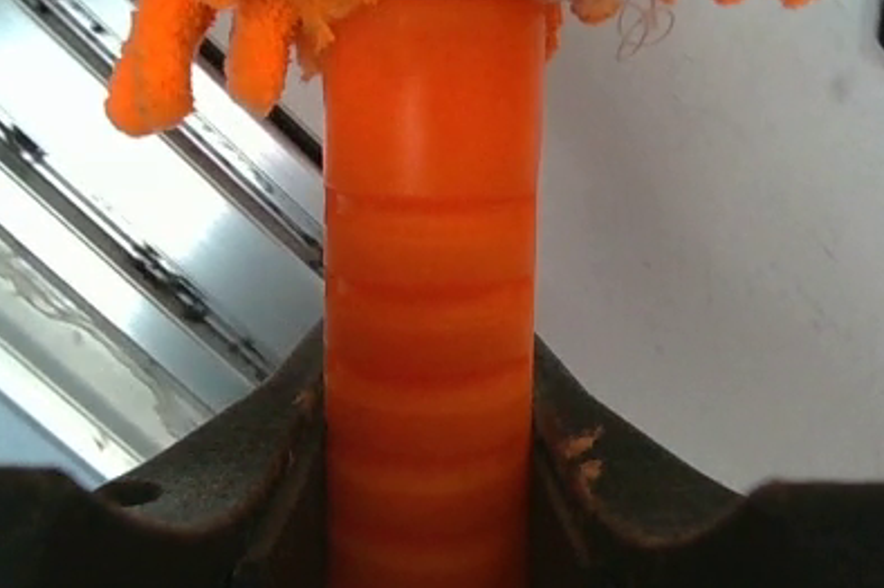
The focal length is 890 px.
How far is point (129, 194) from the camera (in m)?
0.206
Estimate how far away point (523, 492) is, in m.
0.099
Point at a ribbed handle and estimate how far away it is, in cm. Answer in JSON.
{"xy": [431, 77], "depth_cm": 8.8}
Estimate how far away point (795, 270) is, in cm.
23.0
